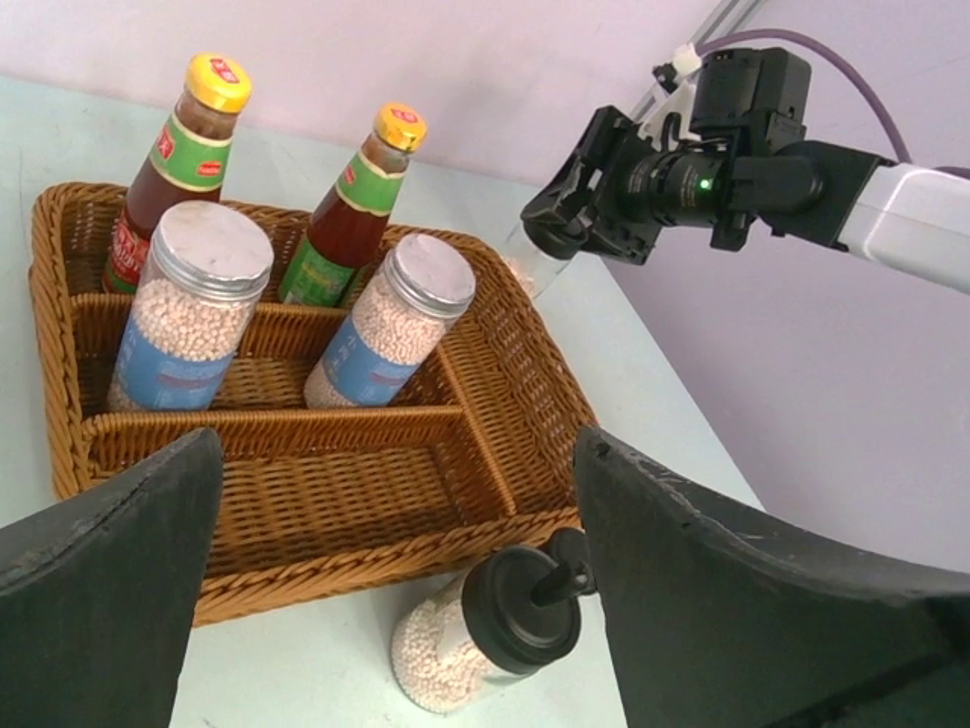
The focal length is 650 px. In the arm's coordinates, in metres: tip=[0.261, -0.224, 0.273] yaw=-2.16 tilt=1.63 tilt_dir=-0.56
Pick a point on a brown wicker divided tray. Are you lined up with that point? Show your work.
Brown wicker divided tray: pixel (384, 493)
Where the gripper would land if it went straight down: (150, 725)
Offset right in the image: about 0.120 m
Offset up in the image: about 0.162 m
Image right, in the arm's axes = (cos(yaw), sin(yaw)) = (cos(-2.16), sin(-2.16)) = (-0.556, -0.831)
Image up, in the arm's axes = (-sin(yaw), cos(yaw)) = (0.831, -0.556)
Move = offset right * image right + offset up * image up = 0.120 * (-0.556, -0.831) + 0.162 * (0.831, -0.556) = (0.068, -0.190) m
Goal = tip + move = (0.261, -0.224) + (0.068, -0.190) = (0.329, -0.414) m
Distance to move = sqrt(0.068^2 + (-0.190)^2) = 0.202 m
Lined up (within 0.02 m)? 0.202 >= 0.02, so no
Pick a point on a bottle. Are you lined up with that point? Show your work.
Bottle: pixel (340, 243)
Where the gripper would land if it went straight down: (150, 725)
Offset right in the image: about 0.033 m
Offset up in the image: about 0.280 m
Image right, in the arm's axes = (cos(yaw), sin(yaw)) = (cos(-2.16), sin(-2.16)) = (-0.556, -0.831)
Image up, in the arm's axes = (-sin(yaw), cos(yaw)) = (0.831, -0.556)
Move = offset right * image right + offset up * image up = 0.033 * (-0.556, -0.831) + 0.280 * (0.831, -0.556) = (0.214, -0.183) m
Goal = tip + move = (0.261, -0.224) + (0.214, -0.183) = (0.475, -0.407) m
Distance to move = sqrt(0.214^2 + (-0.183)^2) = 0.282 m
Lined up (within 0.02 m)? 0.282 >= 0.02, so no
